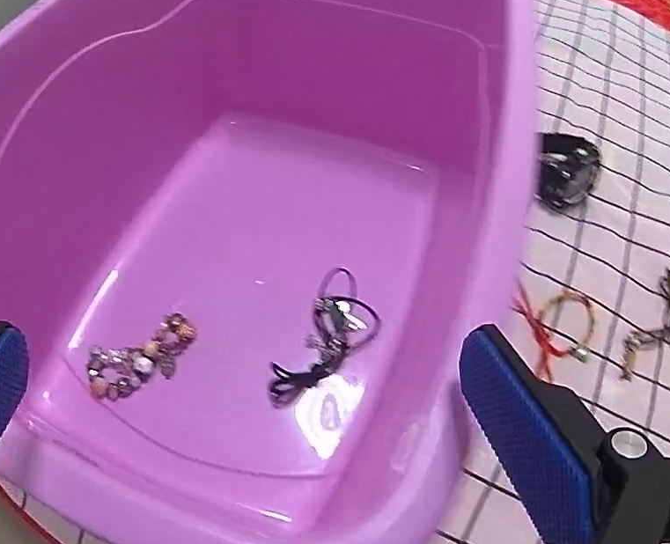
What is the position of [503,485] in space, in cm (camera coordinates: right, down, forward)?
(10.1, 12.7, 29.0)

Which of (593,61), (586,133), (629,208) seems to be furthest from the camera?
(593,61)

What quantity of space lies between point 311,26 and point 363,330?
21.8 cm

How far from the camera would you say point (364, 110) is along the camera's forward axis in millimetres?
405

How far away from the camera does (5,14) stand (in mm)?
1196

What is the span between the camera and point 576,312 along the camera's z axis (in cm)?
35.8

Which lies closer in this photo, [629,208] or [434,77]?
[434,77]

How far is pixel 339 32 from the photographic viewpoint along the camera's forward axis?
0.36 metres

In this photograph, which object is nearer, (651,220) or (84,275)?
(84,275)

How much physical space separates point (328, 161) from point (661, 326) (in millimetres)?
297

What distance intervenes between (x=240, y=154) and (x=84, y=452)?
25.8 centimetres

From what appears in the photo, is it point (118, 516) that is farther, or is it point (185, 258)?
point (185, 258)

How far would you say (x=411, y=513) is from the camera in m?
0.11

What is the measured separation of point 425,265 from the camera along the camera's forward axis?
0.36m

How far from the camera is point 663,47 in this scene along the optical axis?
1.960 ft

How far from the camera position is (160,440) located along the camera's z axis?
293mm

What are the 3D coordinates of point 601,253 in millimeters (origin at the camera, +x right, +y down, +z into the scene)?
(212, -6, 392)

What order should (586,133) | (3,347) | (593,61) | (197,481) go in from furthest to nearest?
(593,61) > (586,133) > (197,481) > (3,347)

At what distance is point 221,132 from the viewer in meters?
0.43

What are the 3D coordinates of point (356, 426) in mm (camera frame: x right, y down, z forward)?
(14, 90, 305)

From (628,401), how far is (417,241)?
0.19m

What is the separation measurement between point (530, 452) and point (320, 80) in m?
0.36

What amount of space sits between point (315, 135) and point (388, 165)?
0.07 metres
